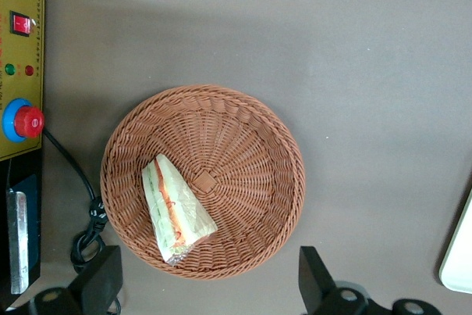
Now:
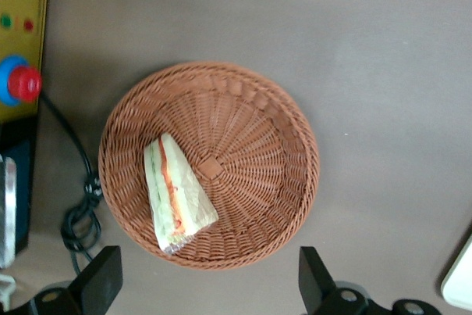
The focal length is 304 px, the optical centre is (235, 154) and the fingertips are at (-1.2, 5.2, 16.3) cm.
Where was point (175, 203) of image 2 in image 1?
[174, 217]
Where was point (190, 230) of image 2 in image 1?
[190, 240]
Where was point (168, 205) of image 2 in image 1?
[167, 219]
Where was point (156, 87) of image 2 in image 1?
[147, 112]
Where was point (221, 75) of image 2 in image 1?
[205, 96]
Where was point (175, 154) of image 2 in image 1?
[170, 172]
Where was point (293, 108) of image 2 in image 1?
[273, 118]
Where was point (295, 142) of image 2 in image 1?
[279, 149]
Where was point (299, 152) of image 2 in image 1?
[284, 159]
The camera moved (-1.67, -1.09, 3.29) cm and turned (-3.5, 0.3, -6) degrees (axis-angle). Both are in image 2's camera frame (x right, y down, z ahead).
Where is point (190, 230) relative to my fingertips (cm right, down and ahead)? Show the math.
In image 1: (190, 240)
Lens distortion: small
Without the rotation = (190, 240) rotated by (3.5, -0.3, 6) degrees = (181, 215)
Disparity in y = 215 − 230 = -15 px
Pixels from centre = 215 − 154 = 61 px
Depth = (focal length × move down − pixels from centre × move ahead) ÷ disparity = (304 × (-1.09) − 61 × 3.29) ÷ (-15) = (-331.36 − 200.69) ÷ (-15) = -532.05 ÷ (-15) = 35.5 cm
Right of the camera = (x − centre x) × depth ÷ focal length = (190 − 235) × 35.5 ÷ 304 = -5.3 cm
Down from the camera = (y − centre y) × depth ÷ focal length = (230 − 154) × 35.5 ÷ 304 = 8.9 cm
From the fingertips = (right, down, depth) − fingertips = (-5.3, 8.9, 35.5) − (-1.2, 5.2, 16.3) = (-4.1, 3.7, 19.2) cm
Would the fingertips close on that exact spot? no
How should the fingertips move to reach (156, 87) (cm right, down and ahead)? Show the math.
In image 1: (147, 112)
Lens distortion: small
Without the rotation = (147, 112) rotated by (3.5, -0.3, 6) degrees = (150, 84)
Disparity in x = 150 − 156 = -6 px, too small to triangulate
Depth by eye ≈ 37.8 cm
Right of the camera = (x − centre x) × depth ÷ focal length = (156 − 235) × 37.8 ÷ 304 = -9.8 cm
Down from the camera = (y − centre y) × depth ÷ focal length = (87 − 154) × 37.8 ÷ 304 = -8.3 cm
From the fingertips = (right, down, depth) − fingertips = (-9.8, -8.3, 37.8) − (-1.2, 5.2, 16.3) = (-8.6, -13.5, 21.5) cm
Would the fingertips close on that exact spot? no
